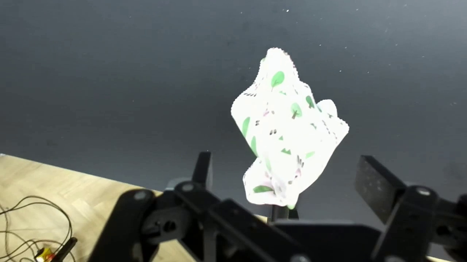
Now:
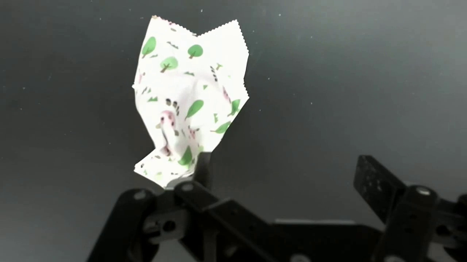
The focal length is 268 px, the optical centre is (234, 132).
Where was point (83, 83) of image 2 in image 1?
hidden
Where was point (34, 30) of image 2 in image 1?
[260, 33]
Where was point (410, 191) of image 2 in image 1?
on the gripper
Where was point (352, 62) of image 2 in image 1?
[453, 26]
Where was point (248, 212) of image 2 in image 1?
on the gripper
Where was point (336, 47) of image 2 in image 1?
[443, 18]
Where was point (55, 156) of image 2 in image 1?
hidden
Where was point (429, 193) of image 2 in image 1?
on the gripper
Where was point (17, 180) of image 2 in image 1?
hidden
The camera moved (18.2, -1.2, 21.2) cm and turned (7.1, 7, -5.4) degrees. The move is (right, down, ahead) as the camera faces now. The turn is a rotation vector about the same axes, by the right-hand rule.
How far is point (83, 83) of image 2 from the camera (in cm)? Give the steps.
Same point in image 1: hidden, so can't triangulate
Depth by eye ≈ 25.7 cm
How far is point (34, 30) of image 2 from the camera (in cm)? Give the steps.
Same point in image 1: (260, 33)
Lens distortion: small
Corrected for the turn = (260, 33) rotated by (-7.1, -7, 5.4) degrees = (234, 71)
Shift in x = 234 - 34 = 200 px
Pixels from centre = 234 - 234 = 0 px
Depth = (focal length × move right - pixels from centre × move ahead) / shift = (268 × 18.2 - 0 × 21.2) / 200 = (4877.6 - 0) / 200 = 4877.6 / 200 = 24.4 cm
